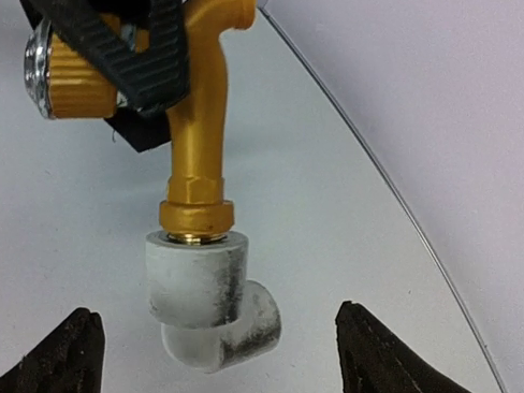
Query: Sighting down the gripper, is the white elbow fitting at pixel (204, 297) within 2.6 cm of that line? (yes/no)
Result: yes
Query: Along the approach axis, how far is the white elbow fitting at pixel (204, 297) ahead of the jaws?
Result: Approx. 18 mm.
